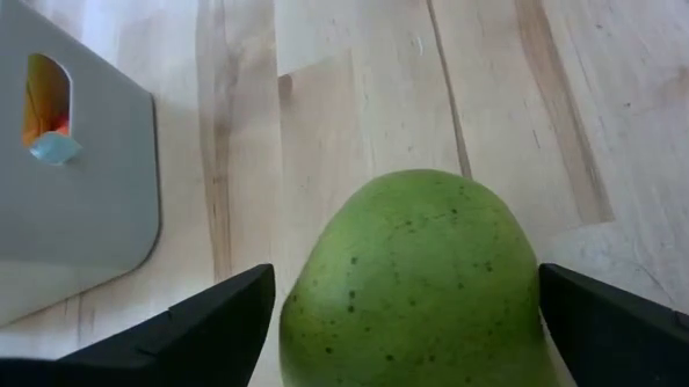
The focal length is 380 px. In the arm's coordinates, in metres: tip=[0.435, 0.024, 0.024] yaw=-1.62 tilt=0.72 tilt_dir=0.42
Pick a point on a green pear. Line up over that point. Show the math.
Green pear: at (413, 289)
Spot straight below the gripper: (409, 277)
Offset right in the picture ≈ 0.008 m
Offset up in the picture ≈ -0.006 m
Picture right, in the arm's axes = (cos(yaw), sin(yaw)) = (cos(-1.62), sin(-1.62)) = (-0.049, -0.999)
Picture up, in the arm's axes = (-sin(yaw), cos(yaw)) = (0.999, -0.049)
Move = offset right × picture right + offset up × picture up = 0.008 × (-0.049, -0.999) + (-0.006) × (0.999, -0.049) = (-0.006, -0.008) m
New position = tip + move = (0.435, 0.024) + (-0.006, -0.008) = (0.429, 0.016) m
Distance to move = √((-0.006)² + (-0.008)²) = 0.010 m
Lined up before moving (within 0.02 m)? 0.010 < 0.02, so yes
